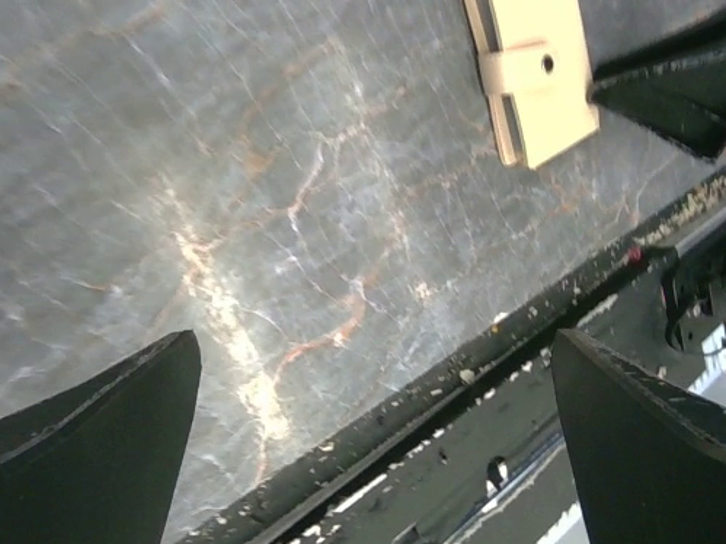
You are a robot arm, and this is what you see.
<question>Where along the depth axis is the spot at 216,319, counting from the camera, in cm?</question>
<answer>Roughly 27.1 cm.</answer>
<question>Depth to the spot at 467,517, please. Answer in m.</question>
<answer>It's about 0.363 m away.</answer>
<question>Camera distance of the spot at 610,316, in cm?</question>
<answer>About 42.3 cm.</answer>
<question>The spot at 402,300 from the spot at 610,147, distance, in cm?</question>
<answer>19.1 cm</answer>
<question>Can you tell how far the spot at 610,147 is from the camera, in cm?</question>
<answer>40.9 cm.</answer>
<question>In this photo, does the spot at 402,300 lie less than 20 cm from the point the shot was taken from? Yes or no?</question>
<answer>No</answer>
